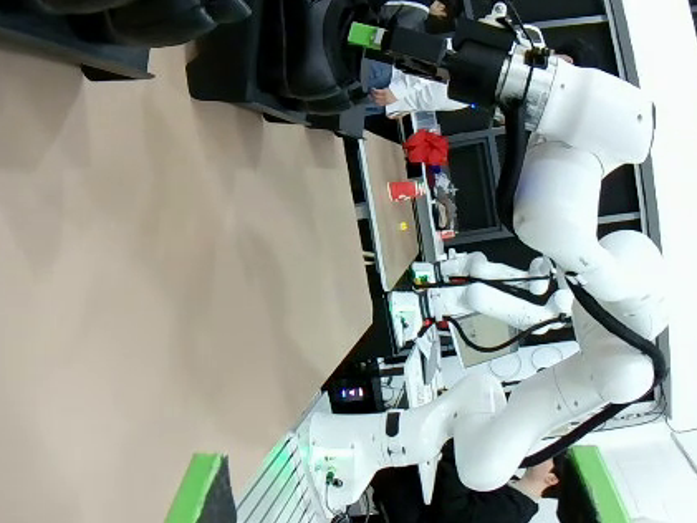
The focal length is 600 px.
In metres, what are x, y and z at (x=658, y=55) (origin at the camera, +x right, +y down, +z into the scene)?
(2.349, -1.635, 4.035)

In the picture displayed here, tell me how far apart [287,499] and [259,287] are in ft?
1.62

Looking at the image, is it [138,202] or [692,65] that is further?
[692,65]

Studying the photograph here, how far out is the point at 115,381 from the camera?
40.6 cm

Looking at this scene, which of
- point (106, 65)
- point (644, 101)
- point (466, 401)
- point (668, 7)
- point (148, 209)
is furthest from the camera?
point (668, 7)

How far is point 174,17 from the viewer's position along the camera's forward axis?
0.30 meters

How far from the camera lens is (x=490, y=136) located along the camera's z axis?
497.2cm

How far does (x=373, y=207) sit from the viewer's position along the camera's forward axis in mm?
2164

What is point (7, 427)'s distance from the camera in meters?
0.29

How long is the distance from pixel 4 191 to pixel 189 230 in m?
0.24

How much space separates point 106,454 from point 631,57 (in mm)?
4763

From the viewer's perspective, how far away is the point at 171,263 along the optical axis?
0.51 meters

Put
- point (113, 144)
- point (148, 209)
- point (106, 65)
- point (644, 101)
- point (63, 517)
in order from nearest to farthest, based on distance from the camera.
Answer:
point (63, 517) < point (106, 65) < point (113, 144) < point (148, 209) < point (644, 101)

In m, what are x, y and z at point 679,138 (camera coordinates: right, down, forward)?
(2.528, -0.991, 4.090)

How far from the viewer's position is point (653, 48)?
13.234 ft

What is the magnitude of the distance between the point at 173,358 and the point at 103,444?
0.12 meters

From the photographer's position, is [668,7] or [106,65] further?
[668,7]

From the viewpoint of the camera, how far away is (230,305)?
0.62 m

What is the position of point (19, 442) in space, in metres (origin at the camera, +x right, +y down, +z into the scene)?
(-0.191, 0.100, 0.299)

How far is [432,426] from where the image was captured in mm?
1097

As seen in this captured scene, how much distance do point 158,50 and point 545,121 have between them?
0.40 meters

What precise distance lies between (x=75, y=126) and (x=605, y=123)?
0.50 meters

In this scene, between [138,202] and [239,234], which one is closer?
[138,202]
